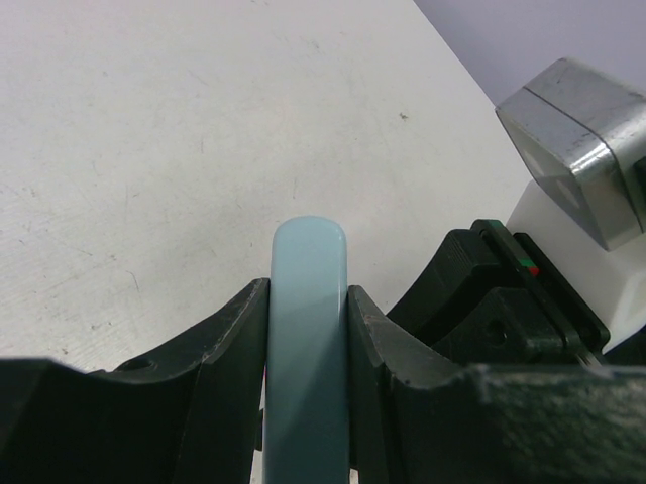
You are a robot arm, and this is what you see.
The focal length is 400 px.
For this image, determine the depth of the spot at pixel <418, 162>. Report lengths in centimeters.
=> 49.5 centimeters
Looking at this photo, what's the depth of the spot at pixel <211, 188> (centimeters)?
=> 37.3 centimeters
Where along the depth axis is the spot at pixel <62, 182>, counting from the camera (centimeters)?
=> 32.3 centimeters
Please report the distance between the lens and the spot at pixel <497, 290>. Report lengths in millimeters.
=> 121 millimeters
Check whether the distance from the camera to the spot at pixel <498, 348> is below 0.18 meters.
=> yes
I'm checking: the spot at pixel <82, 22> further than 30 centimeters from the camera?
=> yes
